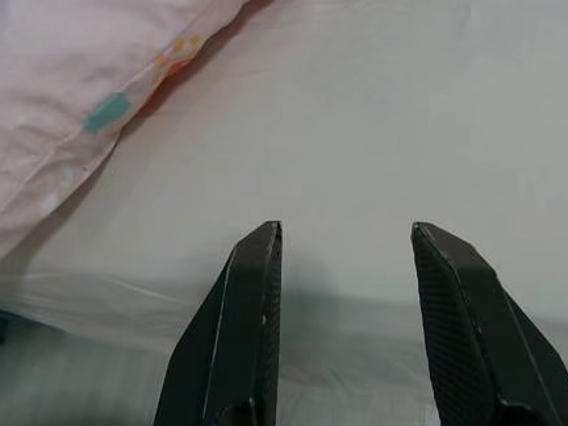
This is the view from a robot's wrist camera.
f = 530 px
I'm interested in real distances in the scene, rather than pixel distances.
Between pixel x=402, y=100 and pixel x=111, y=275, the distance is twenty-four centimetres.
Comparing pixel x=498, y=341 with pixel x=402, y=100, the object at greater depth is pixel x=402, y=100.
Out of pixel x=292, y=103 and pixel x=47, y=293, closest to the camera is pixel x=292, y=103.
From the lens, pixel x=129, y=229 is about thirty-nine centimetres away.
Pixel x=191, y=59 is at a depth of forty-one centimetres.
